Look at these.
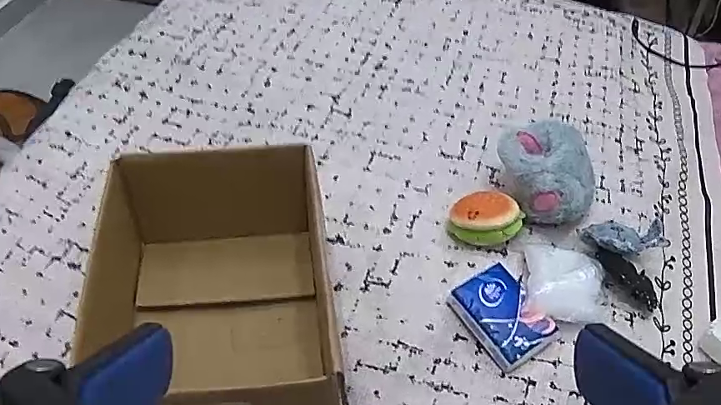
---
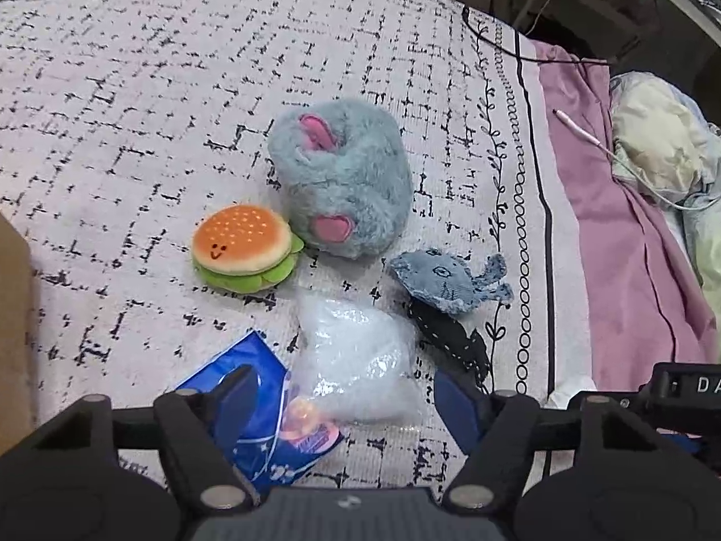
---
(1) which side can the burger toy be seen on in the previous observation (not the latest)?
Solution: right
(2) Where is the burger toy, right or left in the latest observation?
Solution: left
